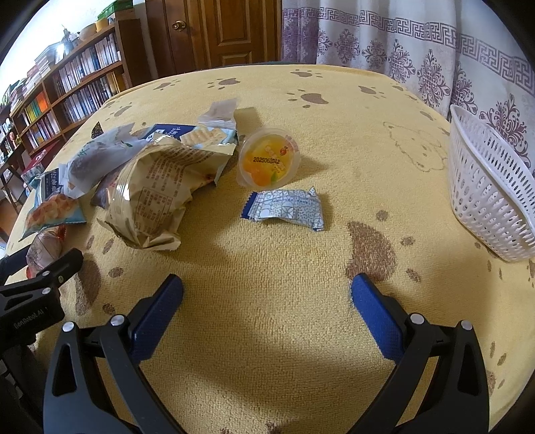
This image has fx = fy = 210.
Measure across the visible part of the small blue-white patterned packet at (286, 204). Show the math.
Physical size ≈ 4.9 cm
Edge pixels: (248, 198), (322, 210)
Size in the image = √((322 − 248)² + (210 − 198)²) = 75 px
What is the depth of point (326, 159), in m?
0.171
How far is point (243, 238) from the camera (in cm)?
12.8
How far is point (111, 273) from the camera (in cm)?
11.3
